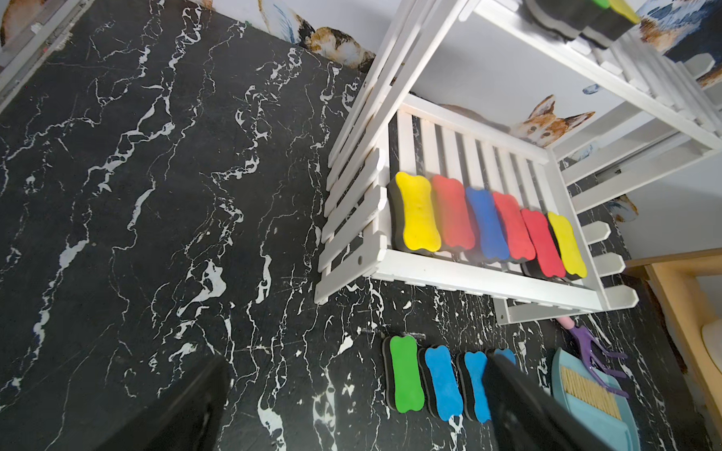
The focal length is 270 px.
**Is it the point at [287, 86] or the point at [548, 302] that's farther from the camera?**
the point at [287, 86]

**Find the distance between the point at [652, 314] and the camera. A rough figure will do.**
59 cm

**Give an estimate of the distance between the point at [548, 302] and the point at [530, 413]. A rough figure will do.**
25 cm

